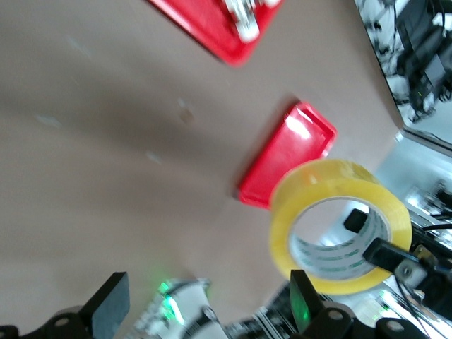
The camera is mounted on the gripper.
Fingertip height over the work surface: 418 millimeters
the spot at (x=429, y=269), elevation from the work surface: 474 millimeters
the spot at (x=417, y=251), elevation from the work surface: 451 millimeters
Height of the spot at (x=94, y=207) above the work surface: 0 millimeters
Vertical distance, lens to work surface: 501 millimeters
